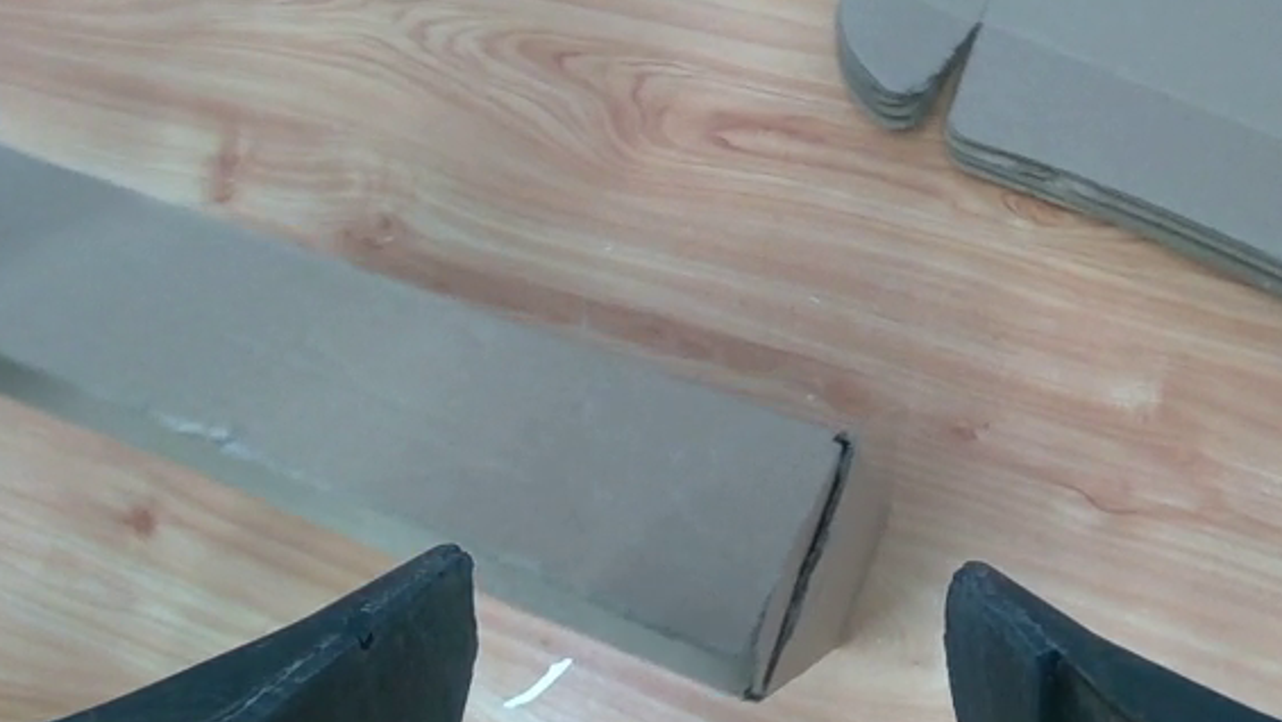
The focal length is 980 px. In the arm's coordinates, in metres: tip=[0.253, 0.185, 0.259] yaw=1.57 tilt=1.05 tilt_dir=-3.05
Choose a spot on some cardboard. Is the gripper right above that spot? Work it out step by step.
Cardboard: at (665, 511)
Where the gripper would land: (756, 584)
Gap right in the picture ≈ -0.020 m
Gap up in the picture ≈ 0.015 m
Picture right, in the arm's axes = (cos(yaw), sin(yaw)) = (cos(1.57), sin(1.57)) = (0.001, 1.000)
Picture up, in the arm's axes = (-sin(yaw), cos(yaw)) = (-1.000, 0.001)
Move = gap right × picture right + gap up × picture up = -0.020 × (0.001, 1.000) + 0.015 × (-1.000, 0.001) = (-0.015, -0.020) m
New position = tip + move = (0.253, 0.185) + (-0.015, -0.020) = (0.238, 0.165) m
Length of the move = √((-0.015)² + (-0.020)²) = 0.025 m
Lined up (within 0.02 m)? 0.025 ≥ 0.02, so no
